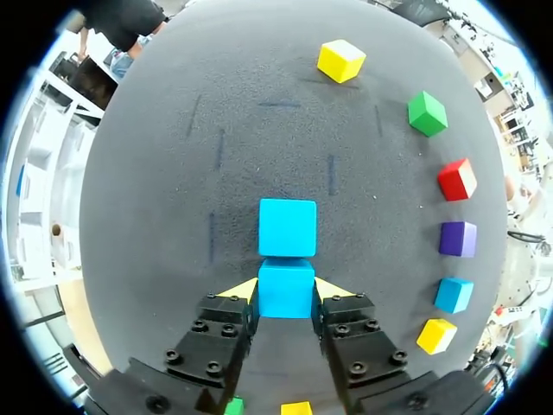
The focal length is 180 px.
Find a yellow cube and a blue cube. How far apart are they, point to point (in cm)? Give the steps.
Yellow cube: pixel (340, 60), depth ≈ 10.7 cm
Blue cube: pixel (287, 220), depth ≈ 9.4 cm
Difference across the image ≈ 13.8 cm
Depth difference = 10.7 - 9.4 = 1.3 cm
Straight-line distance = √(difference across the image² + depth difference²) = √(13.8² + 1.3²) = 13.9 cm
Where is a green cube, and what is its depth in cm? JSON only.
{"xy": [427, 123], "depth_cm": 11.5}
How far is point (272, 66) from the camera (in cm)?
13.4
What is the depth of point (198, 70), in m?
0.13
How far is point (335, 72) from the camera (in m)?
0.12
